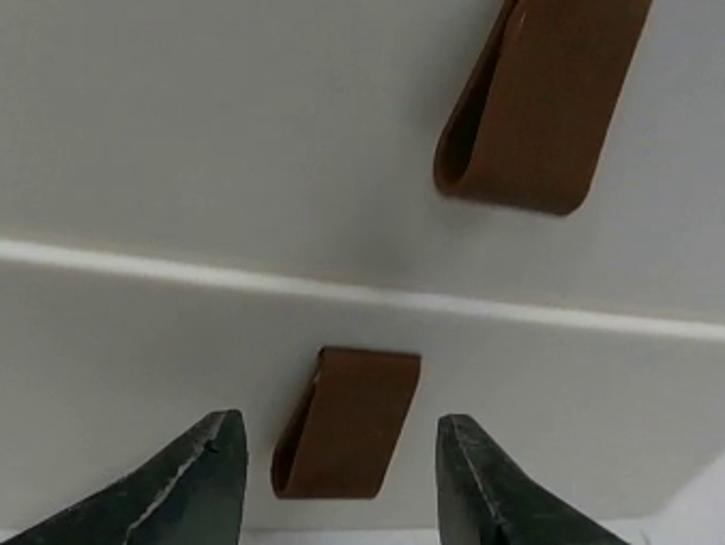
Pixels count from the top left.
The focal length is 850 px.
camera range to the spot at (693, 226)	15 centimeters
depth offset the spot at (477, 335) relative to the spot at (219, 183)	4 centimeters
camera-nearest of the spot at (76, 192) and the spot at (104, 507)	The spot at (104, 507)
